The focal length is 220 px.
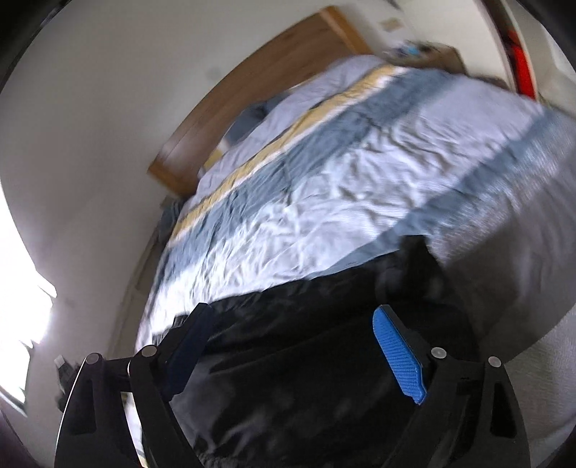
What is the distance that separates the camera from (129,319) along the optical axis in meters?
1.20

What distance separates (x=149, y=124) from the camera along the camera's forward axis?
4.065 feet

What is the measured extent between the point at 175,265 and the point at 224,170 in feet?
2.04

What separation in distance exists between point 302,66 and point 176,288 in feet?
4.70

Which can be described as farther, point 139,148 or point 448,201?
point 139,148

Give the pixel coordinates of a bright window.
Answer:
(22, 288)

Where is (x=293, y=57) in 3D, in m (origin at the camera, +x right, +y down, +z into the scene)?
(0.007, -1.177, 1.025)

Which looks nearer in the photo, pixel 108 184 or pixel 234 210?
pixel 234 210

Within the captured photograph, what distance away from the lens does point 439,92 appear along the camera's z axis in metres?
0.41

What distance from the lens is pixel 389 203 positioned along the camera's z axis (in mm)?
347

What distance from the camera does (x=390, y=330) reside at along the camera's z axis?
0.302 ft

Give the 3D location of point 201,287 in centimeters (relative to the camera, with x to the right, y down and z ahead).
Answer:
(-28.1, 13.0, 64.0)

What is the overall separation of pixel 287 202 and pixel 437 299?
1.481 ft

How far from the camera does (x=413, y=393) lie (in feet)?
0.19

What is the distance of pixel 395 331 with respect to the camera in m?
0.09

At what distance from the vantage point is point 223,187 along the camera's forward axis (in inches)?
45.08

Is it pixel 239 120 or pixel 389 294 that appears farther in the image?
pixel 239 120

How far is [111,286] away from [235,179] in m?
1.19
